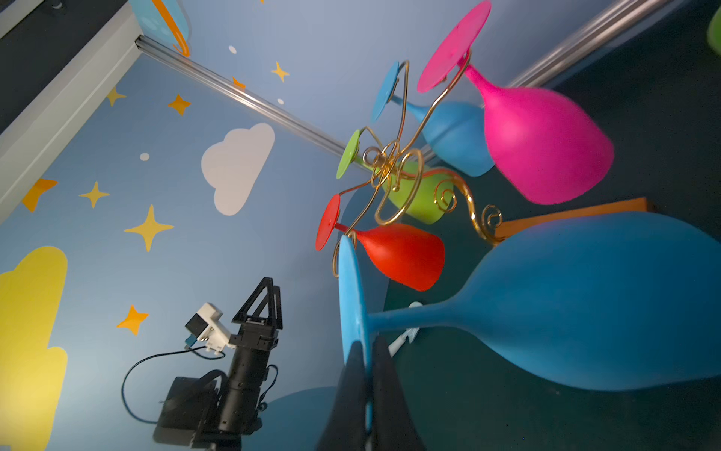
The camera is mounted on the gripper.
pixel (402, 23) depth	0.506 m
lens-to-pixel (137, 303) distance	0.622 m
depth reading for pixel (575, 403)	0.311 m
distance camera to pixel (499, 151)	0.242 m
more distant of pixel (230, 63) / pixel (521, 17)	pixel (230, 63)
depth reading for pixel (294, 357)	0.737 m
